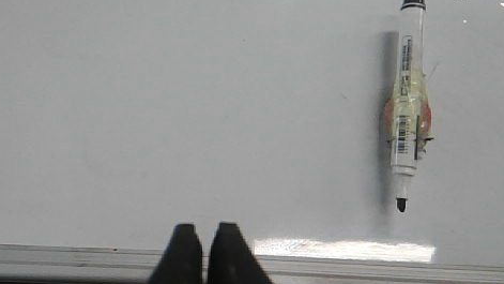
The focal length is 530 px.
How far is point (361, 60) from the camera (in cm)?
35.8
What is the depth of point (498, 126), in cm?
34.4
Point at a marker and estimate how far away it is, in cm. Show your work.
Position in the image: (409, 111)
Endpoints: (403, 0), (410, 183)
Size in the image = sqrt((410 - 403)^2 + (183 - 0)^2) = 183 px
Physical size: about 12.0 cm
Distance from the camera = focal length * physical size / size in the image = 530 * 12.0 / 183 = 34.8 cm
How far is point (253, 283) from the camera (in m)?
0.09
